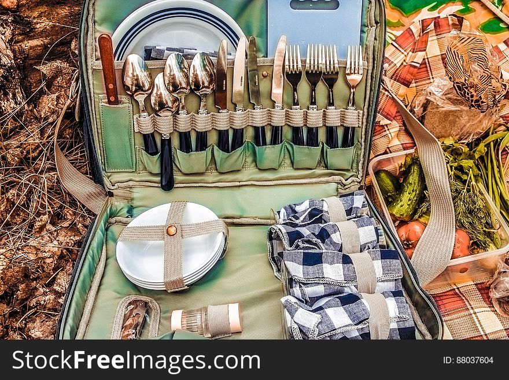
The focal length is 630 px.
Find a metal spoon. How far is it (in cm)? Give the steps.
Pixel: (164, 109)
Edge pixels: (161, 73), (168, 189)
Size in the image = √((168 − 161)² + (189 − 73)²) = 116 px
True size ≈ 18.5 cm
Depth = focal length × true size / size in the image = 630 × 18.5 / 116 = 100.5 cm
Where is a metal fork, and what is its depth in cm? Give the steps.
Pixel: (353, 83)
Edge pixels: (347, 147), (357, 45)
Size in the image = √((357 − 347)² + (147 − 45)²) = 102 px
True size ≈ 16.4 cm
Depth = focal length × true size / size in the image = 630 × 16.4 / 102 = 101.3 cm
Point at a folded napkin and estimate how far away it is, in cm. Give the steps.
Pixel: (351, 317)
Edge pixels: (287, 317), (410, 317)
Size in the image = 410 − 287 = 123 px
True size ≈ 16.4 cm
Depth = focal length × true size / size in the image = 630 × 16.4 / 123 = 84.0 cm
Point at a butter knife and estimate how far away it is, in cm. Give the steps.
Pixel: (238, 89)
Edge pixels: (235, 149), (240, 37)
Size in the image = √((240 − 235)² + (149 − 37)²) = 112 px
True size ≈ 17.8 cm
Depth = focal length × true size / size in the image = 630 × 17.8 / 112 = 100.1 cm
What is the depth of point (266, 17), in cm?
101.0
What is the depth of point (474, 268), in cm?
103.4
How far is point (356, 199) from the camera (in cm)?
99.8
